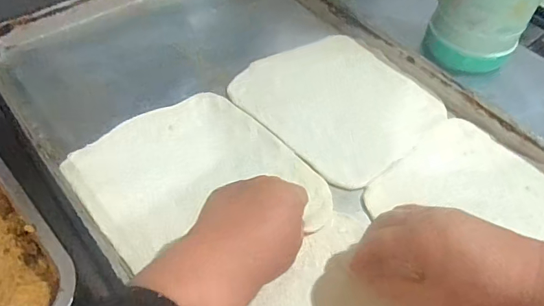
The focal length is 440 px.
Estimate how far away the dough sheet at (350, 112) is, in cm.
49.5
